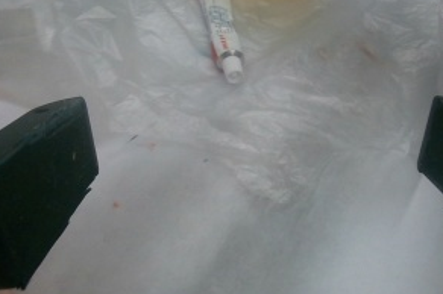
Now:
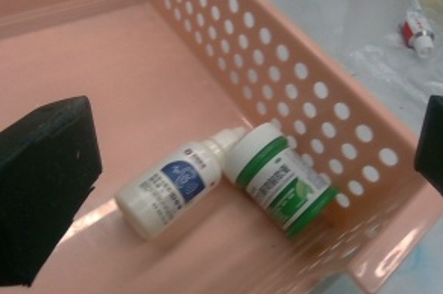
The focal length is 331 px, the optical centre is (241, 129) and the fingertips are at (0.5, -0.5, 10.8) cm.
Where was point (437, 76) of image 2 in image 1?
[255, 102]
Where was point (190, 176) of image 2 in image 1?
out of view
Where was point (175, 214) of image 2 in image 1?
out of view
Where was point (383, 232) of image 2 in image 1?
out of view
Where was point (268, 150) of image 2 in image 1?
out of view
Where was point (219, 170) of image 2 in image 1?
out of view
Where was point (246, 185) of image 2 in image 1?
out of view
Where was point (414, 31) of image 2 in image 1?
[219, 52]
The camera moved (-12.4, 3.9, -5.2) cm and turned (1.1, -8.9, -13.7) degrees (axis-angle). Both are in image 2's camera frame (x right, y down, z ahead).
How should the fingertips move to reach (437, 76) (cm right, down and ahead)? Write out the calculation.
Same point in image 1: (255, 102)
Lens distortion: small
Without the rotation = (255, 102) rotated by (-1.1, 8.9, 13.7) degrees = (312, 118)
Parallax in x = 312 − 437 = -125 px
Pixels from centre = 312 − 241 = 71 px
Depth = (focal length × move right − pixels from centre × move ahead) ÷ parallax = (331 × (-12.4) − 71 × (-5.2)) ÷ (-125) = (-4104.4 − (-369.2)) ÷ (-125) = -3735.2 ÷ (-125) = 29.9 cm
Right of the camera ≈ 17.9 cm
Down from the camera ≈ -4.8 cm
From the fingertips = (right, down, depth) − fingertips = (17.9, -4.8, 29.9) − (0.5, -0.5, 10.8) = (17.4, -4.3, 19.1) cm
Would the fingertips close on that exact spot? no
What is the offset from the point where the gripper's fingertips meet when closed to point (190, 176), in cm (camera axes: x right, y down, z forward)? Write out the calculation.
Same point in image 1: out of view, so can't triangulate
Depth ≈ 17.3 cm
Right of the camera = (x − centre x) × depth ÷ focal length = (190 − 241) × 17.3 ÷ 331 = -2.7 cm
Down from the camera = (y − centre y) × depth ÷ focal length = (176 − 129) × 17.3 ÷ 331 = 2.5 cm
From the fingertips = (right, down, depth) − fingertips = (-2.7, 2.5, 17.3) − (0.5, -0.5, 10.8) = (-3.2, 3.0, 6.5) cm
Would the fingertips close on that exact spot? no
